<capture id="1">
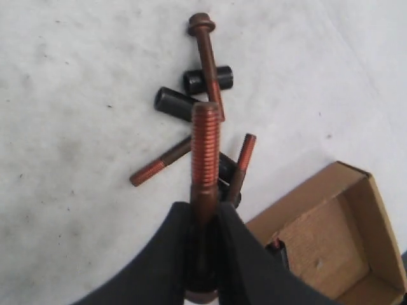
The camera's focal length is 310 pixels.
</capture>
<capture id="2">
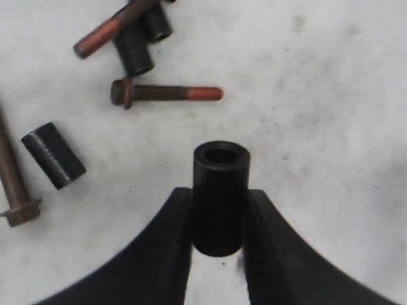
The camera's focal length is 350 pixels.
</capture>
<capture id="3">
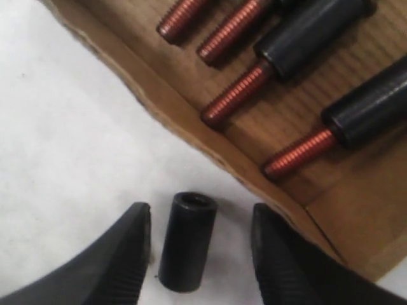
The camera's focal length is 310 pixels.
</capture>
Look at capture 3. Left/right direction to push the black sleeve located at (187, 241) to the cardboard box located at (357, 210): right.
